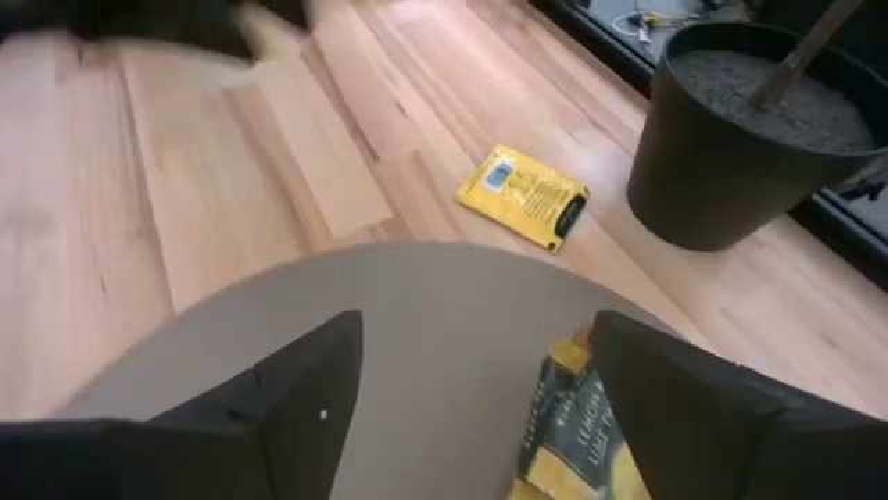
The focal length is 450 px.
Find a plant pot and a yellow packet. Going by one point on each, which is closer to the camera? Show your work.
Plant pot: at (719, 178), depth: about 23.4 cm
Yellow packet: at (532, 199), depth: about 29.7 cm
Comparison: 23.4 < 29.7
Closer: plant pot
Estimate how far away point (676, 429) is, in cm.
7.6
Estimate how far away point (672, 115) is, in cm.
23.7
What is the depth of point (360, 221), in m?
0.284
